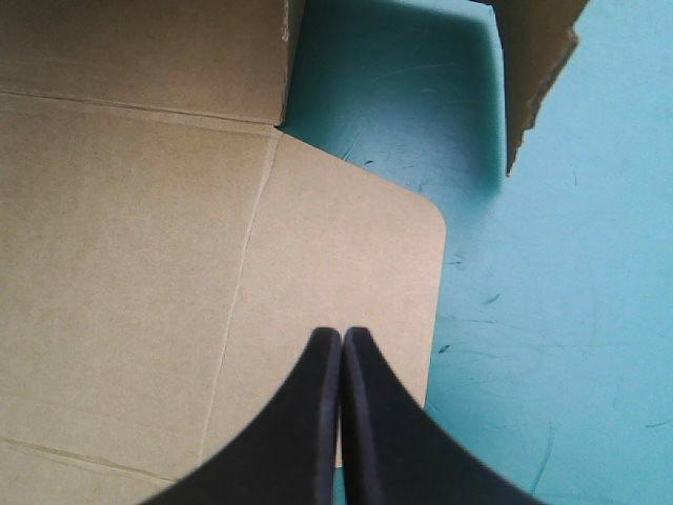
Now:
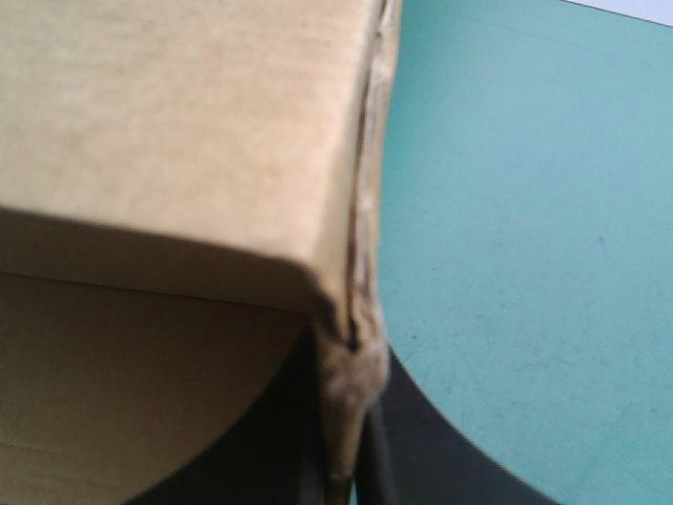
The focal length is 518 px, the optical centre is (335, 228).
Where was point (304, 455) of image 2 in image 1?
on the gripper
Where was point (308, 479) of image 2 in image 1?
on the gripper
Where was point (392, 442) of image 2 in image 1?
on the gripper
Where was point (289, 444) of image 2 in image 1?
on the gripper
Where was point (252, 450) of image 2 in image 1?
on the gripper
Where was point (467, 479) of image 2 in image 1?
on the gripper
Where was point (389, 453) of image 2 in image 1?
on the gripper
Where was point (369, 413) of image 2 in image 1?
on the gripper
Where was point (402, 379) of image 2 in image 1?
on the gripper
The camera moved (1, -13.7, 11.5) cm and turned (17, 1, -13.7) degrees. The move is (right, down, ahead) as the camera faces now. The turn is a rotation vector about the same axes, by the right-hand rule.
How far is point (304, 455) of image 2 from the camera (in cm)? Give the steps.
Same point in image 1: it moves with the camera, so can't triangulate
Estimated depth ~ 7.0 cm
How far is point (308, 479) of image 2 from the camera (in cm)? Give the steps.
Same point in image 1: it moves with the camera, so can't triangulate
Estimated depth ~ 6.4 cm
